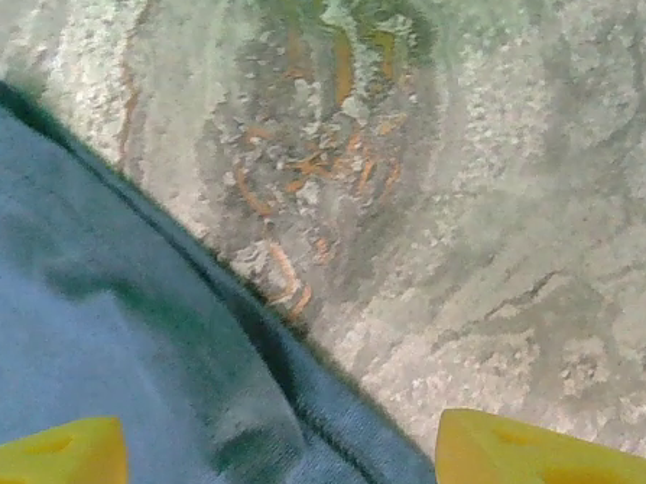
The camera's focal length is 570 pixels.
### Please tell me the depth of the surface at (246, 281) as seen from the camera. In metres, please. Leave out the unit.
0.133

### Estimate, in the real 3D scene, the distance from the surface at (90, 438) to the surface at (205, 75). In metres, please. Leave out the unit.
0.080

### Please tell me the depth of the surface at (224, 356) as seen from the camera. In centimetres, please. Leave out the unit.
13.4

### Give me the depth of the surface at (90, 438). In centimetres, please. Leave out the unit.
8.0

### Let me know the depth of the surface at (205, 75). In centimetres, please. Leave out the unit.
12.5

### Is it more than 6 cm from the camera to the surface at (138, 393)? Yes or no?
yes

